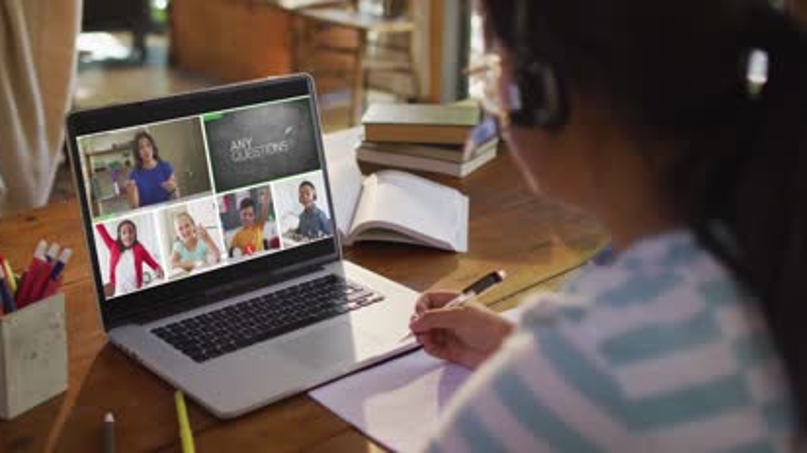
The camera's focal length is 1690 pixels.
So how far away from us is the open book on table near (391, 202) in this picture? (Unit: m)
2.123 m
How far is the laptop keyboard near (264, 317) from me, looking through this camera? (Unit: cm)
183.0 cm
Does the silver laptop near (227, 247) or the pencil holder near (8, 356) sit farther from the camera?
the silver laptop
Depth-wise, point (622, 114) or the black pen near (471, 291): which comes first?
point (622, 114)
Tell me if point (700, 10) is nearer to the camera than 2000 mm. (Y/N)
Y
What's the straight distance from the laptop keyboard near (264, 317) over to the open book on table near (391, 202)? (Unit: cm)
35.0 cm
